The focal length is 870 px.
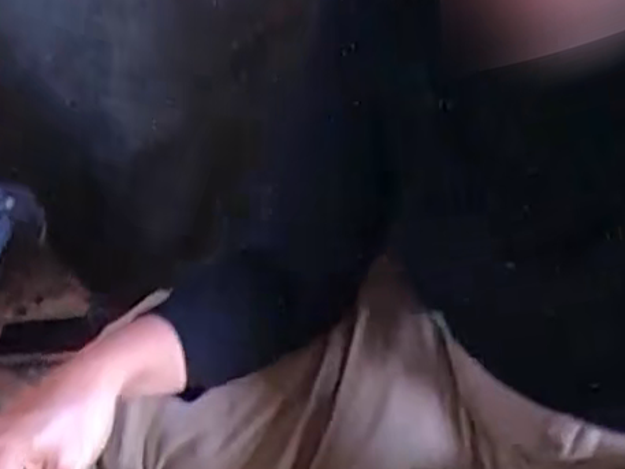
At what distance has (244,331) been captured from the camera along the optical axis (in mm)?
1037

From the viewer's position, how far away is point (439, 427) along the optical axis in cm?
71.9

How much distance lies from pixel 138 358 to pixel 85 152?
365mm

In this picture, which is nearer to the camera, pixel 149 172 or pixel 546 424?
pixel 546 424

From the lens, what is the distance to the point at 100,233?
3.254 feet

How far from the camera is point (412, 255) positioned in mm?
680

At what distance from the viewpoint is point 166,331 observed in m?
0.618

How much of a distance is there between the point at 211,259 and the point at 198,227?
4.9 cm

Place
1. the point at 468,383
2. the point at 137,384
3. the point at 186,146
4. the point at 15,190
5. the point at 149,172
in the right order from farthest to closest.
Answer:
the point at 15,190 → the point at 149,172 → the point at 186,146 → the point at 468,383 → the point at 137,384

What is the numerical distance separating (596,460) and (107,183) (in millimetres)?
543

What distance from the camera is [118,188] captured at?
92.1 cm

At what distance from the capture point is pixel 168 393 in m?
0.647

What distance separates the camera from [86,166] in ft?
3.017

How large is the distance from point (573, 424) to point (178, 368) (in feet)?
0.956

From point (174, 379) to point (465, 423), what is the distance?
234 mm

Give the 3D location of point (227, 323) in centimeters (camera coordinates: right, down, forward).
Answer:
(-10.0, 10.4, 102.0)

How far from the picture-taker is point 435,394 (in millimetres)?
717

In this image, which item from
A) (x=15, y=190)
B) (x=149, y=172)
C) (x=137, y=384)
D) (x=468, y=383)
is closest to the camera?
(x=137, y=384)

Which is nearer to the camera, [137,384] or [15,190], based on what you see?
[137,384]

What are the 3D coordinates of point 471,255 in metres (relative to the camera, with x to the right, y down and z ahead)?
(0.112, 0.015, 0.646)

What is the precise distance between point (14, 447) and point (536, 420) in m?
0.385

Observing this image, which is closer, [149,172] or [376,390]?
[376,390]

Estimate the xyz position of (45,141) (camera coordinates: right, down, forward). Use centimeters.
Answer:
(-29.7, -10.4, 94.1)
